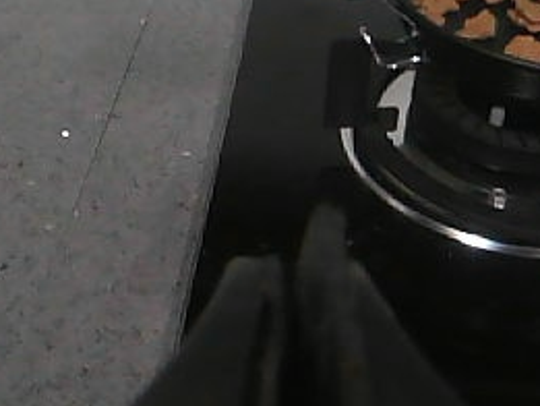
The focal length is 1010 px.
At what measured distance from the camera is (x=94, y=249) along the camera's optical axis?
0.448 meters

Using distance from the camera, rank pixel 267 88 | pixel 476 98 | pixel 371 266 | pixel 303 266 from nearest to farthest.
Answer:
pixel 303 266 < pixel 371 266 < pixel 476 98 < pixel 267 88

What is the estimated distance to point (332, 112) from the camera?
1.578ft

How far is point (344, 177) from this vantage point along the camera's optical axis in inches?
19.04

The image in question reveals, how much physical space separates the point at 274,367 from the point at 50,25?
20.47 inches

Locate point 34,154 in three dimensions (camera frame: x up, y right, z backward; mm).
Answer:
(24, -115, -500)

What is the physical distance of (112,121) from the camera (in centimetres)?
52.2

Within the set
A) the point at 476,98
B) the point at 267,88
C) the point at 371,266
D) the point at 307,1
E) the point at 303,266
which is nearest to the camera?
the point at 303,266

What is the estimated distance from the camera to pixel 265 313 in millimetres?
106

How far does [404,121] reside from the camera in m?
0.492

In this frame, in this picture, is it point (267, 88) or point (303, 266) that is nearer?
point (303, 266)

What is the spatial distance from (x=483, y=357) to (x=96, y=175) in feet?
0.660

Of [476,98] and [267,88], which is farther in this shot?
[267,88]

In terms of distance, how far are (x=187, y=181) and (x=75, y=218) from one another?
0.181ft

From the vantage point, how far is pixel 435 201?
1.475ft

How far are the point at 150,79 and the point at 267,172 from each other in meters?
0.107

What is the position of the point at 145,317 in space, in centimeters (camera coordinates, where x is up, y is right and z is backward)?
(-4.6, -5.0, -41.8)

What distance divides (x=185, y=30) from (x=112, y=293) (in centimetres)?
21.6

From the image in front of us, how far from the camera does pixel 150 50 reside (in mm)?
575

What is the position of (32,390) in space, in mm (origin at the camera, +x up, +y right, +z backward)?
(-69, -88, -391)

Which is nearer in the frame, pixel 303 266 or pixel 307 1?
pixel 303 266

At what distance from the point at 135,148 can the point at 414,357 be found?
1.363 feet

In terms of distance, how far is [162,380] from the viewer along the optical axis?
0.307 ft
